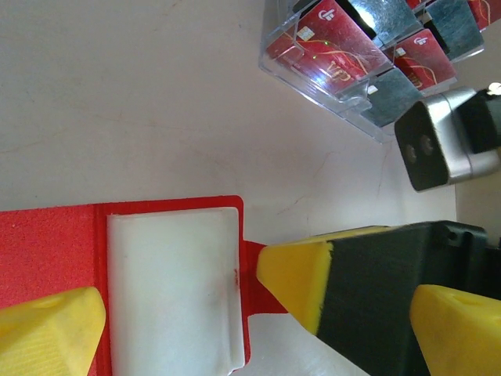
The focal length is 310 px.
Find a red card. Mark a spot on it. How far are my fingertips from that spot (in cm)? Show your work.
Where the fingertips would meet: pixel (256, 302), depth ≈ 9.4 cm
Red card: pixel (329, 51), depth ≈ 22.1 cm
Forward = object depth - fingertip depth = 22.1 - 9.4 = 12.7 cm
Right of the fingertips ≈ 5.6 cm
Down from the fingertips ≈ -13.3 cm
Straight-line distance = √(forward² + right² + down²) = √(12.7² + 5.6² + (-13.3)²) = 19.2 cm
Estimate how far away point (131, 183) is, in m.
0.15
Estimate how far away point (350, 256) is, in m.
0.11
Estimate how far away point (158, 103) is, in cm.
16.1
